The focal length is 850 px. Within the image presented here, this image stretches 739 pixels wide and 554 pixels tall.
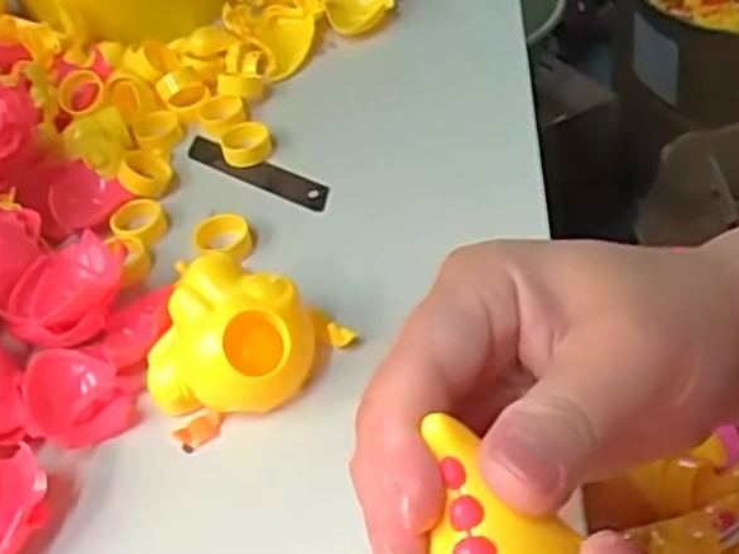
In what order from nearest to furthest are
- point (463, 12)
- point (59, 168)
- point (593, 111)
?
point (59, 168) < point (463, 12) < point (593, 111)

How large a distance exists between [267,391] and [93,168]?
0.187m

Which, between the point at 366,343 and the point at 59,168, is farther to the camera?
the point at 59,168

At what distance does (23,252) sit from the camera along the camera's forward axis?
362 millimetres

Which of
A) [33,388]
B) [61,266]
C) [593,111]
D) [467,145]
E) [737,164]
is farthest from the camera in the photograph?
[593,111]

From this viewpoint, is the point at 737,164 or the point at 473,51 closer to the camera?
the point at 473,51

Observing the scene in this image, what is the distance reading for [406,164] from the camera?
613mm

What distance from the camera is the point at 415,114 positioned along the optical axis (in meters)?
0.583

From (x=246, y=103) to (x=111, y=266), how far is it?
0.492 feet

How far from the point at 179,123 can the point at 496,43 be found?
0.243 meters

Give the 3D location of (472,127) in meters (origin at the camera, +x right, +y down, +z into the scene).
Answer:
(0.075, -0.110, 0.629)

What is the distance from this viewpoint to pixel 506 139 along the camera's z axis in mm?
655

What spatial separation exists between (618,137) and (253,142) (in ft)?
3.113

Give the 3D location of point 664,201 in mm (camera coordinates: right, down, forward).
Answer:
(352, -90, 1034)

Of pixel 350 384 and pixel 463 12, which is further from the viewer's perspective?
pixel 463 12

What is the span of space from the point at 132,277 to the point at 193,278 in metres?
0.066

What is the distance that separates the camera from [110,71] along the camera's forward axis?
47.8cm

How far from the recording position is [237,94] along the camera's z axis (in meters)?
0.462

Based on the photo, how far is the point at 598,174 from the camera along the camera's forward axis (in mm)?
1239

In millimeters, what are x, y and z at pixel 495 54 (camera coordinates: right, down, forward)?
(87, -155, 596)

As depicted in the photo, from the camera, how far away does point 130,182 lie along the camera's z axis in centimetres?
41.5

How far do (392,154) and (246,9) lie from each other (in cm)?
14.5

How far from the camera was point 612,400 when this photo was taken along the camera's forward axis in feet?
0.640
